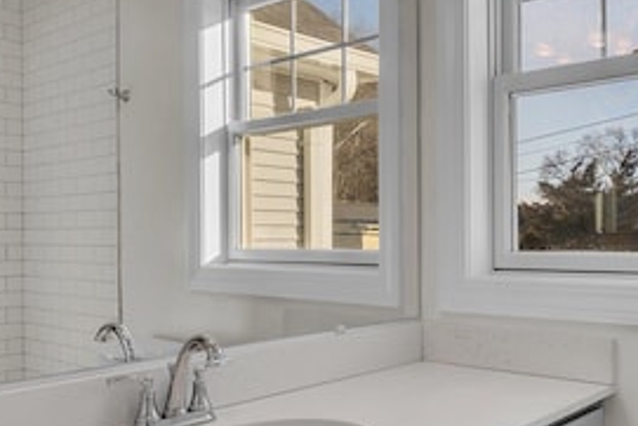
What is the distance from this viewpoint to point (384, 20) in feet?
6.24

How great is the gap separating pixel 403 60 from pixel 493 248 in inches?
22.9

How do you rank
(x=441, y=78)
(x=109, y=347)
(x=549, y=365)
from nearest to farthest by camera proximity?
(x=109, y=347)
(x=549, y=365)
(x=441, y=78)

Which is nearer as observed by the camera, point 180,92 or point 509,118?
point 180,92

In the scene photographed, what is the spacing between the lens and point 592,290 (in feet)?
4.95

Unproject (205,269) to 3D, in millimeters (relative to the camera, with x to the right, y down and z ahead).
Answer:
(-222, 122, 1499)

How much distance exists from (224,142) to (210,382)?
20.3 inches

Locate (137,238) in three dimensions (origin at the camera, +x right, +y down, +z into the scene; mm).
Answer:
(-331, 53, 1396)

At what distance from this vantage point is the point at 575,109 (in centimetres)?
169

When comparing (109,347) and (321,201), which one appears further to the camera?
(321,201)

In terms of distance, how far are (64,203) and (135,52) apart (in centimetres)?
33

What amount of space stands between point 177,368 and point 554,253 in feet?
3.19

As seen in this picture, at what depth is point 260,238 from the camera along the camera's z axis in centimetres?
165

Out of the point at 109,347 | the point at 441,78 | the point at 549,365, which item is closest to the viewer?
the point at 109,347

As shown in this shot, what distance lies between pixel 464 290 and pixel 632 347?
1.57ft

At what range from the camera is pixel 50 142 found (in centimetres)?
126

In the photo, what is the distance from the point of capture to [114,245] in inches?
53.1

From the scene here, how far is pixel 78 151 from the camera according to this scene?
1311mm

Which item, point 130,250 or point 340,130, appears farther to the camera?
point 340,130

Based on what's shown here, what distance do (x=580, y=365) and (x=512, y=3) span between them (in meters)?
1.01

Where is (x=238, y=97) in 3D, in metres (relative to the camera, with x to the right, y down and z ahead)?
(-0.16, -0.26, 1.60)

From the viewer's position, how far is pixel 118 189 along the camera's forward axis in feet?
4.49

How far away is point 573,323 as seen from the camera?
1.55 meters
